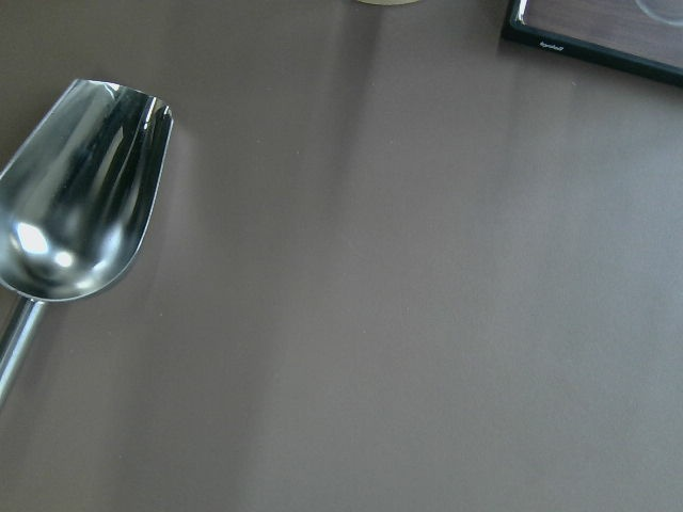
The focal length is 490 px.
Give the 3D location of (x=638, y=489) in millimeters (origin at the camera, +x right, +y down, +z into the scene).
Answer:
(202, 160, 335)

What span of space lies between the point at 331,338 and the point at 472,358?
9.7 centimetres

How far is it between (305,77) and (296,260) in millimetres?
125

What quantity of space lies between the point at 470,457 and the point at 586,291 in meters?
0.137

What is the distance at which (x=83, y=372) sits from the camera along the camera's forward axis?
33.4cm

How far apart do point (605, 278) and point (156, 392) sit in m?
0.314

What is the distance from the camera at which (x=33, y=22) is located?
0.335 metres

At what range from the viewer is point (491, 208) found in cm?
33.5

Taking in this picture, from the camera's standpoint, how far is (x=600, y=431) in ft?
1.099

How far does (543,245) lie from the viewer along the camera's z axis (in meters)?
0.335

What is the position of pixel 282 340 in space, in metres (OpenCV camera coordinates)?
(-0.041, 0.059, 0.335)

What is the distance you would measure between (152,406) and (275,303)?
10.9 centimetres

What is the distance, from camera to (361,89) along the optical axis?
0.335m

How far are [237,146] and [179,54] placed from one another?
0.074 metres

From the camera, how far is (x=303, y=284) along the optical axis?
335mm

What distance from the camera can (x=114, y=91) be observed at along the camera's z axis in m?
0.320

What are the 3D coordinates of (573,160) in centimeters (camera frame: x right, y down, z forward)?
(15.7, -6.4, 33.5)

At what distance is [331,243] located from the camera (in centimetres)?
33.5
